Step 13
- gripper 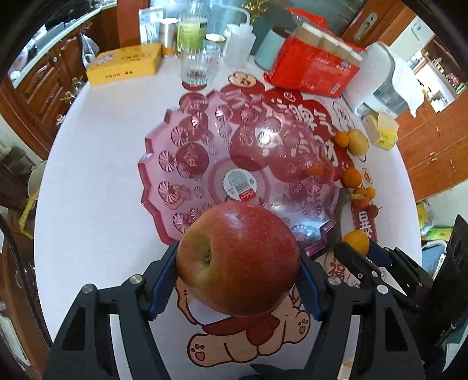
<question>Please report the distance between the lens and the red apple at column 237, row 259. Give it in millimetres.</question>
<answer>~72 mm.</answer>
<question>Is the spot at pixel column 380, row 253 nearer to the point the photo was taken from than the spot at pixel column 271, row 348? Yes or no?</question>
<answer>Yes.</answer>
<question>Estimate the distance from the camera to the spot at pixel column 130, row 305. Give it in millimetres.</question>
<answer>~55 mm.</answer>
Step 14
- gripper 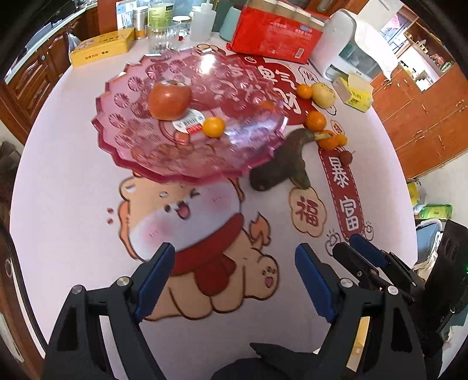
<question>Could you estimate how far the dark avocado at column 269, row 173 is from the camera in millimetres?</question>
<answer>~232 mm.</answer>
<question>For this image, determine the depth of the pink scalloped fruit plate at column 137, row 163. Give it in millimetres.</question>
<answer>~164 mm.</answer>
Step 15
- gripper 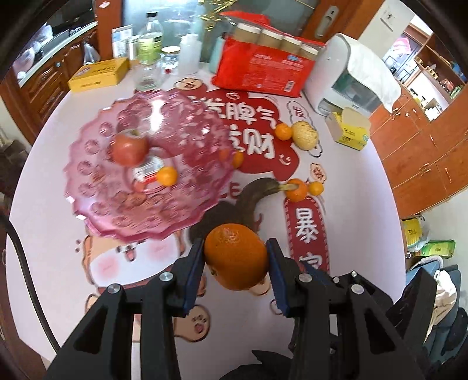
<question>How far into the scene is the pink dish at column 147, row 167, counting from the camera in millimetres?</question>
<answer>~287 mm.</answer>
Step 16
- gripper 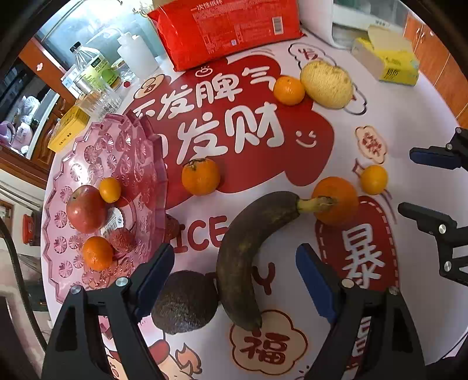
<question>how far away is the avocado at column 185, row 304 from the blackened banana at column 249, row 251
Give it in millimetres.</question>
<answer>~70 mm.</answer>
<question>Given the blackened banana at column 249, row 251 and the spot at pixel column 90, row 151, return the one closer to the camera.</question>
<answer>The blackened banana at column 249, row 251.</answer>
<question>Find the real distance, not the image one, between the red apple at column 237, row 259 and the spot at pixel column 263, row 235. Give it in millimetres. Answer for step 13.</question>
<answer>~16 mm.</answer>
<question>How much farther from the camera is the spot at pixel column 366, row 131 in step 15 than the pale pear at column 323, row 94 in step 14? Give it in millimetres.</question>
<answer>97 mm.</answer>
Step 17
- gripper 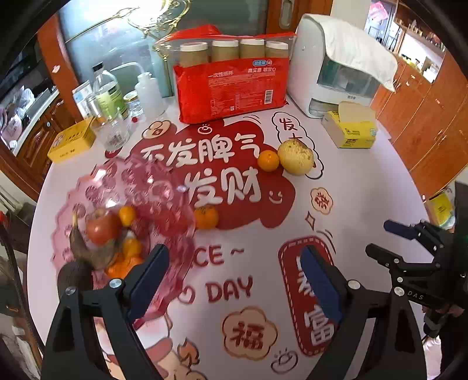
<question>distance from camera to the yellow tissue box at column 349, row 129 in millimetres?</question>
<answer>~348 mm.</answer>
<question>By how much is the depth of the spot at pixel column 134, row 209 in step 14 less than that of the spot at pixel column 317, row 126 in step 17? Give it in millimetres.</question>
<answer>209 mm.</answer>
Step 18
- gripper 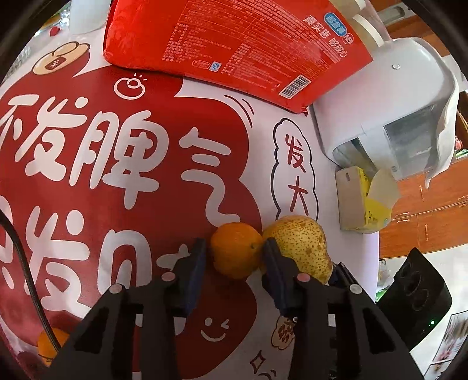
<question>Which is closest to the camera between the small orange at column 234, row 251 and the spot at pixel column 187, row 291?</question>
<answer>The spot at pixel column 187, row 291.</answer>
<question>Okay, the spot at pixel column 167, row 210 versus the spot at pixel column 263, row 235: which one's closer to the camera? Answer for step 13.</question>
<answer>The spot at pixel column 263, row 235.</answer>
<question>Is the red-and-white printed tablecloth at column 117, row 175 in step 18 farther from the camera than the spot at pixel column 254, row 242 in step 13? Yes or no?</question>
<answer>Yes.</answer>
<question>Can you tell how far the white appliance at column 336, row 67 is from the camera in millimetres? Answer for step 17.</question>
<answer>~284 mm.</answer>
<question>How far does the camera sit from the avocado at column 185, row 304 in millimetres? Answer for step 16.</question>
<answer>~122 mm.</answer>
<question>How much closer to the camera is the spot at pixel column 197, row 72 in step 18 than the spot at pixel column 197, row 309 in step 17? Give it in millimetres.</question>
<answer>82 mm.</answer>
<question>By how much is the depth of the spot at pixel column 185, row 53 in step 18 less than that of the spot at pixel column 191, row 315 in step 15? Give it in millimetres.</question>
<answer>104 mm.</answer>
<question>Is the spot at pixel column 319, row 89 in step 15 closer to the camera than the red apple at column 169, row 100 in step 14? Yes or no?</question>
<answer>No.</answer>
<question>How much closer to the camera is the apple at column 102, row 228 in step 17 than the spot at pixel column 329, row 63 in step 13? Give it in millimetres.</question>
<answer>87 mm.</answer>
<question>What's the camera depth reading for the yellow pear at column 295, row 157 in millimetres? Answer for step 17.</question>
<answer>~297 mm.</answer>
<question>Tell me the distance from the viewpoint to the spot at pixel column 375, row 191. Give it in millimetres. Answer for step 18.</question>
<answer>~224 mm.</answer>
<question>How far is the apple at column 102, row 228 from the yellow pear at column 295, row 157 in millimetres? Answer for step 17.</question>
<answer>~342 mm.</answer>
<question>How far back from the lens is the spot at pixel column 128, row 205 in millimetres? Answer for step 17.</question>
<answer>~288 mm.</answer>
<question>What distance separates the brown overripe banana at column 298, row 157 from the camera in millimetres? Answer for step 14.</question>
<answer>~272 mm.</answer>
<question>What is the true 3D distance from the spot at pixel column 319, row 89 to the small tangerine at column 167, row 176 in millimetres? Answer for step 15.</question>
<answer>~508 mm.</answer>
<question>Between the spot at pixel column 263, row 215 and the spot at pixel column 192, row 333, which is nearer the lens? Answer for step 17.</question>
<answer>The spot at pixel column 192, row 333.</answer>
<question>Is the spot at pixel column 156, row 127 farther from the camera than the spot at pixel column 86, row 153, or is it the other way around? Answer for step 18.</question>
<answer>The spot at pixel column 156, row 127.</answer>
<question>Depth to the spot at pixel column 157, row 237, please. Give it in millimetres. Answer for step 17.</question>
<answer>~269 mm.</answer>
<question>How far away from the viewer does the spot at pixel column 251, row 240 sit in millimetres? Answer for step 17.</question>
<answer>~278 mm.</answer>
